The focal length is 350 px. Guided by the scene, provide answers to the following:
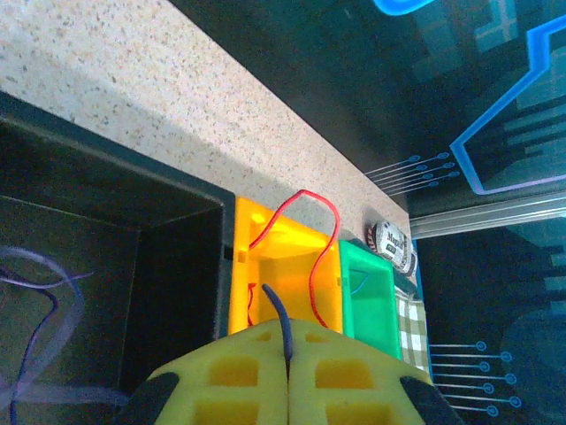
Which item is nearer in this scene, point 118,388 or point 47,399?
point 47,399

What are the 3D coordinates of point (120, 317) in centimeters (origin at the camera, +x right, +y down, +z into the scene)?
(-9.6, 6.2, 20.2)

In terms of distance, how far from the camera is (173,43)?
0.942ft

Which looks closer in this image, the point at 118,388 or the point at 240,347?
the point at 240,347

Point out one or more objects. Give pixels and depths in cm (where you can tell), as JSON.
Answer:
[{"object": "black bin", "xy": [133, 266], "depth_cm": 21.5}, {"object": "dark blue cable", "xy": [284, 322]}, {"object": "yellow bin", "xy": [240, 266], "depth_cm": 18.5}]

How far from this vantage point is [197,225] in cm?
19.0

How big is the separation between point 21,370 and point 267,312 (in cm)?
17.3

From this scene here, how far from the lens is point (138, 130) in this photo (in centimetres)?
24.2

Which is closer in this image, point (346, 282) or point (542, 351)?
point (346, 282)

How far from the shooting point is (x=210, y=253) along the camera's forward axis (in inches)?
7.05

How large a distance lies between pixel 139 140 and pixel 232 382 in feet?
0.685

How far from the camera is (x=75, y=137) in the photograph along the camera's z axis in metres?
0.129

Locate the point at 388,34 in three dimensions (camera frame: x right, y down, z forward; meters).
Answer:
(0.101, -0.170, 0.327)

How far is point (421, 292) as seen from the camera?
0.754 meters

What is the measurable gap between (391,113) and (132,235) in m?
0.350

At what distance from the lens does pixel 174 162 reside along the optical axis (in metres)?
0.263

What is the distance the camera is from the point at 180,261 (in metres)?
0.191

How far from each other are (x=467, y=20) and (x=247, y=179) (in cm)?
25.0
